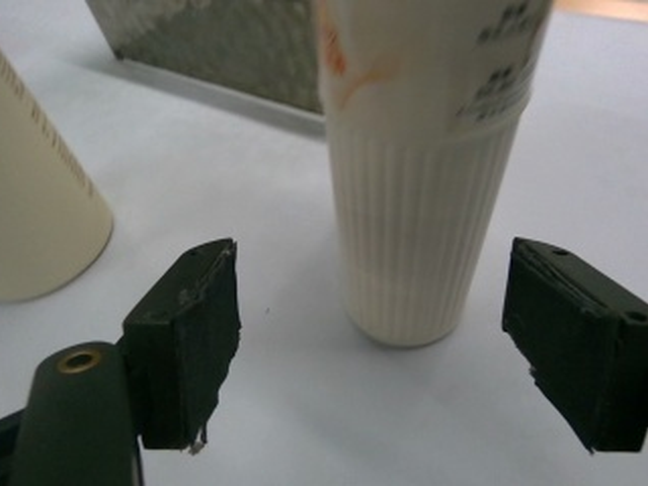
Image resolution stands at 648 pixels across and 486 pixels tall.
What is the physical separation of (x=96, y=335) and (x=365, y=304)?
0.131 metres

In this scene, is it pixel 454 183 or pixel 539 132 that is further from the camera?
pixel 539 132

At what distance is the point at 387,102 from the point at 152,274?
0.169 meters

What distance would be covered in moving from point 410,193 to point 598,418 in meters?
0.073

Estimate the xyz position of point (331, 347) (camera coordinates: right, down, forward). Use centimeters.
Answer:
(0.3, 4.6, 19.5)

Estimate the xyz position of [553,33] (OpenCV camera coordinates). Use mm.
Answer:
(178, -163, 335)

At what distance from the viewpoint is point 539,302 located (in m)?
0.085

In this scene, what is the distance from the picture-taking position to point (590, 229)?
0.219 meters

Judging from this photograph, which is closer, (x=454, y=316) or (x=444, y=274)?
(x=444, y=274)

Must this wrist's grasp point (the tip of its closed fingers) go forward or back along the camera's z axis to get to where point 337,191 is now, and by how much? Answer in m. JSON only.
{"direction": "forward", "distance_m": 0.034}

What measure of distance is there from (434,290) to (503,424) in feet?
0.199

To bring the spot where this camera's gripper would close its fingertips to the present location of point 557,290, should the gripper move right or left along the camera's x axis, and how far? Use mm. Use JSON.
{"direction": "right", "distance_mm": 31}

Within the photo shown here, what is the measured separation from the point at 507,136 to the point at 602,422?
0.078m

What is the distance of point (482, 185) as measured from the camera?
0.421 feet

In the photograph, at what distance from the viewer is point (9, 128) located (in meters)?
0.179

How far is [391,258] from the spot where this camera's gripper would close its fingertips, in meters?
0.038

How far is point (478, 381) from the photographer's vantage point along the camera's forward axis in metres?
0.179

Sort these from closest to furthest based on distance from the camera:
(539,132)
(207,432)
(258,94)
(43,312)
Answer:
1. (207,432)
2. (43,312)
3. (539,132)
4. (258,94)

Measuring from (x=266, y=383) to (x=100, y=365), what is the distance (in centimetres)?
12.9

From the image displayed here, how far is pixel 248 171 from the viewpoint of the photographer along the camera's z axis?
272 millimetres

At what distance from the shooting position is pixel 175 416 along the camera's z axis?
7.1 centimetres

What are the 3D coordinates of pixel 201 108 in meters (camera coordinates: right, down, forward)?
(-0.088, -0.097, 0.319)

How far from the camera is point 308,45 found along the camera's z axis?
10.00 inches

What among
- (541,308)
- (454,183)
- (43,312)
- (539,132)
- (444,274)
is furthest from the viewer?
(539,132)

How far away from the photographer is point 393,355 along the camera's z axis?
0.189 metres

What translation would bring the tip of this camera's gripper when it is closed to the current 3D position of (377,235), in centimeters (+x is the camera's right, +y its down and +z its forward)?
(0.6, -0.9, 3.1)

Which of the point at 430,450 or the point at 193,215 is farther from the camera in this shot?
the point at 193,215
